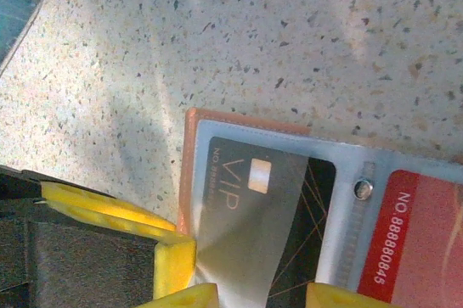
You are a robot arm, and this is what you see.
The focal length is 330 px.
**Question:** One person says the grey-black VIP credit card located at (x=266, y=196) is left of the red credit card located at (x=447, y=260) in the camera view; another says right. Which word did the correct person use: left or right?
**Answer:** left

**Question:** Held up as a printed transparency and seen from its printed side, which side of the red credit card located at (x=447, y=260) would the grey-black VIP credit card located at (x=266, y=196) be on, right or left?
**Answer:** left

